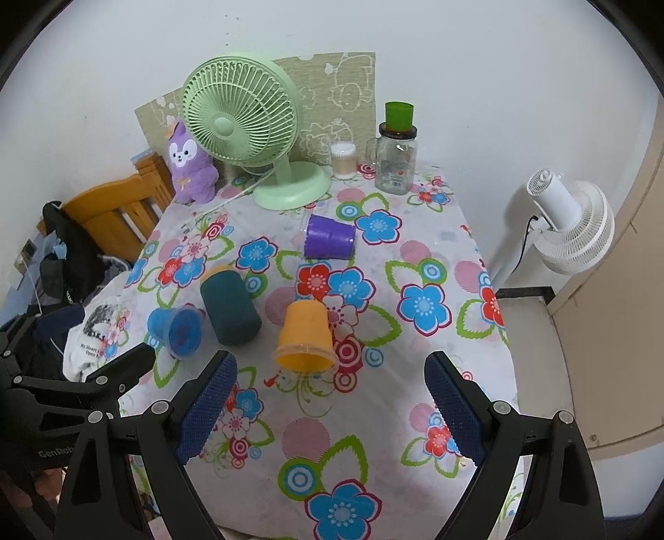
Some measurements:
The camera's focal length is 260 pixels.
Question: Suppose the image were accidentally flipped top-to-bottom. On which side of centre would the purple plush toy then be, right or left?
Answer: left

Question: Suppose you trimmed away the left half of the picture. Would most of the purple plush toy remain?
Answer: no

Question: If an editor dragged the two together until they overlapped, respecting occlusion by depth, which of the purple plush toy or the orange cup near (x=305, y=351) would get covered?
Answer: the purple plush toy

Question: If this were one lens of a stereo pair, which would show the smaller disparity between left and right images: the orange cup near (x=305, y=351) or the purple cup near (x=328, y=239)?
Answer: the purple cup

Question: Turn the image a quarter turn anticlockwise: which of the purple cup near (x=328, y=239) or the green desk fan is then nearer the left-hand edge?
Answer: the green desk fan

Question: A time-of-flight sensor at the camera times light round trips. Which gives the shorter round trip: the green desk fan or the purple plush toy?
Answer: the green desk fan

